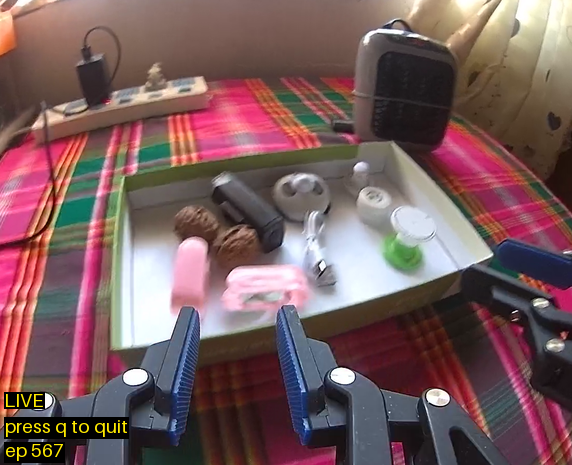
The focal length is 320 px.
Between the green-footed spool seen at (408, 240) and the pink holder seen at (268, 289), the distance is 4 inches.
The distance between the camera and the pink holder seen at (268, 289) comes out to 7 inches.
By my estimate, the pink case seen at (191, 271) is 7 inches from the camera.
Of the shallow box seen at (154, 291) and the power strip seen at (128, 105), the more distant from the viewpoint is the power strip.
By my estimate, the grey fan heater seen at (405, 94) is 12 inches from the camera.
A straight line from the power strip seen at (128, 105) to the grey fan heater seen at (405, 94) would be 13 inches long.
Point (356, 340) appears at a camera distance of 7 inches.
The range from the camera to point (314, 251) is 8 inches.
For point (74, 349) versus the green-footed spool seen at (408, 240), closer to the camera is point (74, 349).
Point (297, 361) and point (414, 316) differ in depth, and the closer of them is point (297, 361).
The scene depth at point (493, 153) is 15 inches.
